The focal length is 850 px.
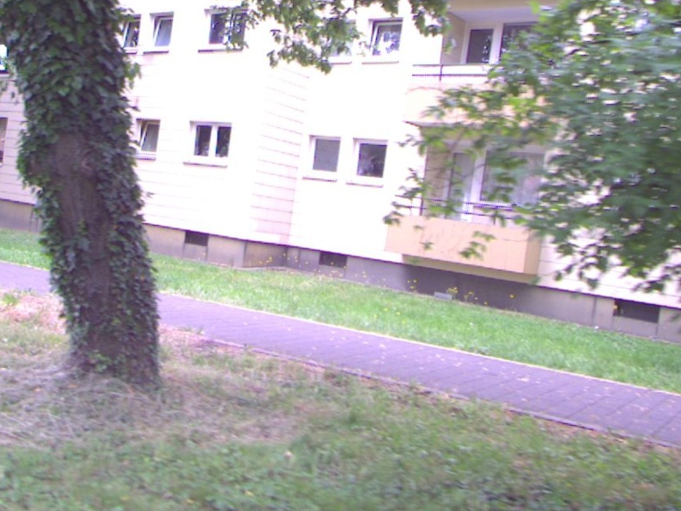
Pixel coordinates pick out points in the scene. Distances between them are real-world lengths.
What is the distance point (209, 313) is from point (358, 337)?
1962 millimetres

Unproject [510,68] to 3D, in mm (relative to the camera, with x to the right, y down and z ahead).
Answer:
(778, -837, 4026)

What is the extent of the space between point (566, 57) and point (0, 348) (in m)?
4.70

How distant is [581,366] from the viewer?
9878 mm

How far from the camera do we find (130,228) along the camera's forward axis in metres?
5.33

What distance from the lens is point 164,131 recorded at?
824 inches

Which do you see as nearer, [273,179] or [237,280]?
[237,280]

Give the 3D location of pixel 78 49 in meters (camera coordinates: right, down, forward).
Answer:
(-1.56, -1.18, 4.89)

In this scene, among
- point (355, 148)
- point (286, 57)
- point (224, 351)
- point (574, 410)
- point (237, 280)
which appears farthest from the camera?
point (355, 148)

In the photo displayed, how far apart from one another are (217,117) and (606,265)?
16420mm

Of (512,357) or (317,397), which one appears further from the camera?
(512,357)

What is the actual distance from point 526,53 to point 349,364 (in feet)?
14.7

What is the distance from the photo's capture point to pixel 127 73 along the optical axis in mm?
5226

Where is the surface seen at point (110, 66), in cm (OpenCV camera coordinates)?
(-140, -110, 502)

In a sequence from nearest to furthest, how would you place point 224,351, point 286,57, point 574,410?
point 574,410
point 224,351
point 286,57

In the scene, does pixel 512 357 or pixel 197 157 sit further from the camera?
pixel 197 157

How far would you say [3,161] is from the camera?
25105mm

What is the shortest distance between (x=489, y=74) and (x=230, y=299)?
8.02 m

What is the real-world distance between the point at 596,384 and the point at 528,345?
107 inches

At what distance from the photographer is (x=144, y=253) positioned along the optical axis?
5.54 meters

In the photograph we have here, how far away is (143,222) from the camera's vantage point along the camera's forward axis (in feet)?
18.2

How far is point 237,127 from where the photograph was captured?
63.9 ft

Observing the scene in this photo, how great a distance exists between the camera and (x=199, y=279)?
1517cm
